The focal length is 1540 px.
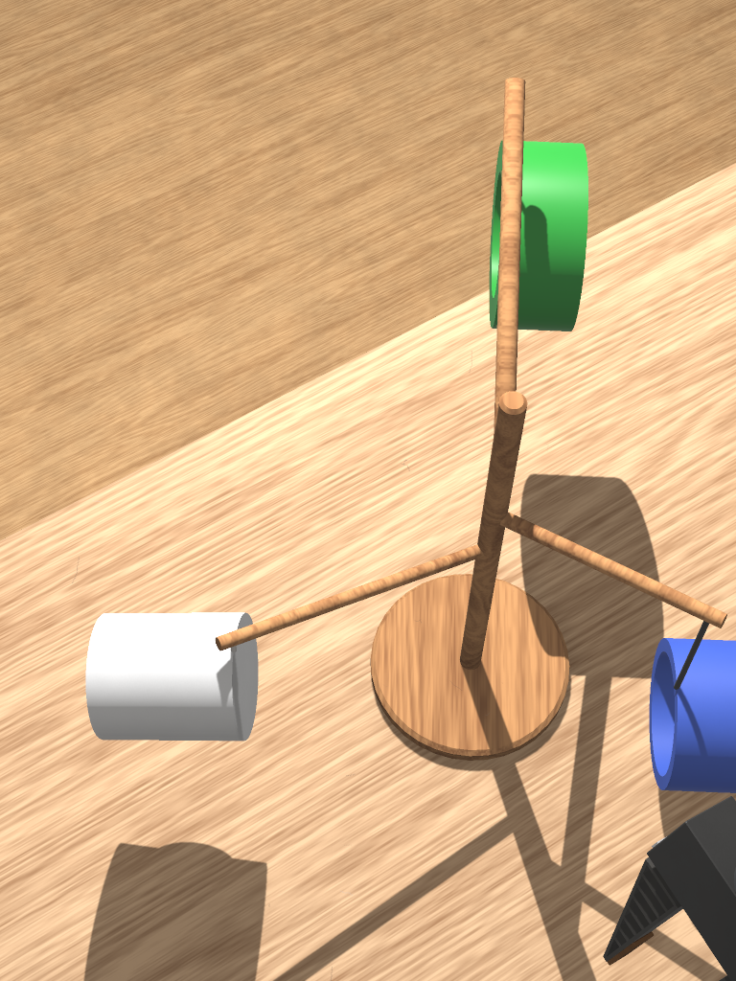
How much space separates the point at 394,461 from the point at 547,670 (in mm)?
201

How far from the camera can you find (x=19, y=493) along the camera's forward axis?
1962 mm

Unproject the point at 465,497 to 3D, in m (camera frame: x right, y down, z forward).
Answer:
(0.071, 0.005, 1.116)

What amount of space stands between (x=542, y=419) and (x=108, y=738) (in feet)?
1.453

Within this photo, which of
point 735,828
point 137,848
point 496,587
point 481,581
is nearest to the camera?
point 735,828

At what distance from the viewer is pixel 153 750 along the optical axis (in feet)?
3.327

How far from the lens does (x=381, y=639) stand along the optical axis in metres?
1.042

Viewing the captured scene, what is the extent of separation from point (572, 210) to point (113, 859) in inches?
19.42

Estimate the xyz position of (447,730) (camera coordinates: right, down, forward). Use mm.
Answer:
(52, 158, 1009)

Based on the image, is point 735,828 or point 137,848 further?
point 137,848

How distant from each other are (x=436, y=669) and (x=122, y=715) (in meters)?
0.259

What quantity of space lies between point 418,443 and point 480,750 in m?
0.249

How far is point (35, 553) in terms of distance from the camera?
1.089 meters

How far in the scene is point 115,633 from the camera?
85.4cm

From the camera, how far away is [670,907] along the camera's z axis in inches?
29.28

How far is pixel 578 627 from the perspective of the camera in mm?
1064

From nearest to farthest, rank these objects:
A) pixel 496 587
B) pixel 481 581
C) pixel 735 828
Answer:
1. pixel 735 828
2. pixel 481 581
3. pixel 496 587

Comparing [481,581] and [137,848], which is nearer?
[481,581]

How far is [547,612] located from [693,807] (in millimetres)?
161

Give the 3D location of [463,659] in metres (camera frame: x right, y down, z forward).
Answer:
(0.064, 0.113, 1.023)

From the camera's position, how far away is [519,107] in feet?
2.716

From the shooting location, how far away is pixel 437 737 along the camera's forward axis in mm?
1006

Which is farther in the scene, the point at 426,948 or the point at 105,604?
the point at 105,604
